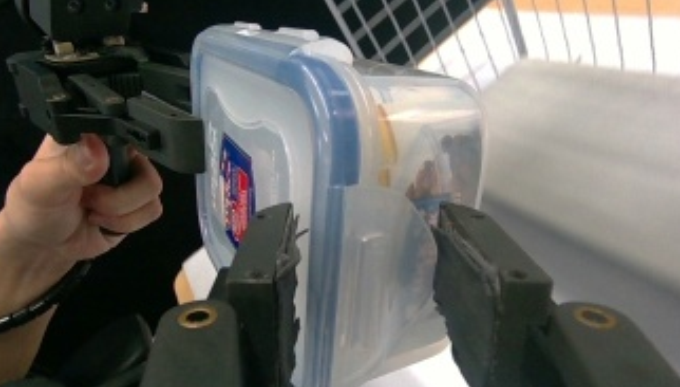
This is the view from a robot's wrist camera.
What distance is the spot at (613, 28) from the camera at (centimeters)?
Approx. 44.8 centimeters

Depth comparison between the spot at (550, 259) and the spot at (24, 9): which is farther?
The spot at (550, 259)

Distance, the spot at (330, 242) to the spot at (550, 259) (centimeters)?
Approx. 27.3 centimeters

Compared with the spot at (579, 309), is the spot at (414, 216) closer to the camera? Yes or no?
No

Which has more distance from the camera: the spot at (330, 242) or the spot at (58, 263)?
The spot at (58, 263)

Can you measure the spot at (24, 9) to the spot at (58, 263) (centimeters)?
Approx. 16.1 centimeters

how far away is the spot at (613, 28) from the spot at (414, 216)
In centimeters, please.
Approx. 44.9 centimeters

